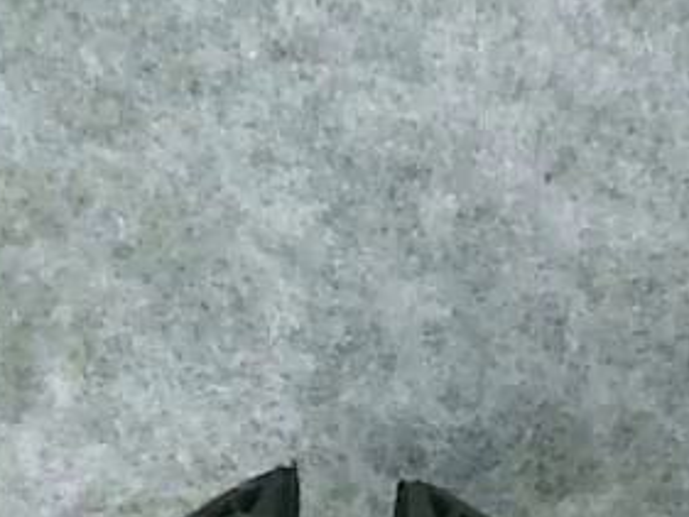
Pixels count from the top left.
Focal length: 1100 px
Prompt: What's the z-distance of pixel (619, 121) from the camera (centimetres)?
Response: 14.4 cm.

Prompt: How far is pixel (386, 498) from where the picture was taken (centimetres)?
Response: 13.8 cm.

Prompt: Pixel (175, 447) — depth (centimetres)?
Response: 14.1 cm.

